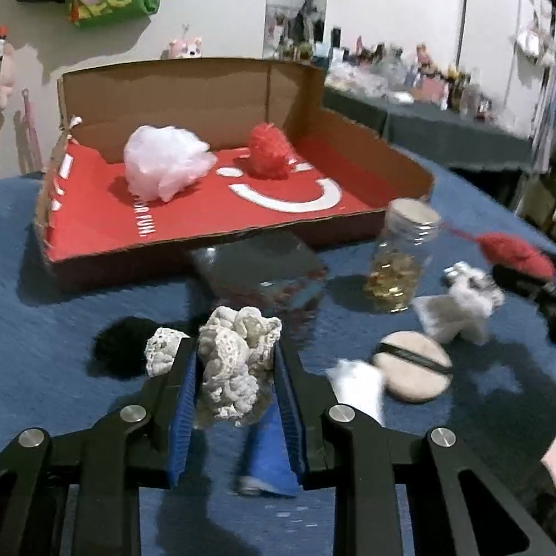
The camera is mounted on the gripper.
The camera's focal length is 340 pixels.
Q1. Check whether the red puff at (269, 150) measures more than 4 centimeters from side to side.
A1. Yes

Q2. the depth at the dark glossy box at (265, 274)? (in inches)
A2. 6.5

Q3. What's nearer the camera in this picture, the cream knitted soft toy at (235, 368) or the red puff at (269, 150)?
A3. cream knitted soft toy

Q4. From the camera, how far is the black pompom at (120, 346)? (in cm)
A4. 17.2

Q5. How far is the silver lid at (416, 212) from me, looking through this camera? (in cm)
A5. 21.0

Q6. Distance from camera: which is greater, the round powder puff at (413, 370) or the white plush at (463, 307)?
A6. white plush

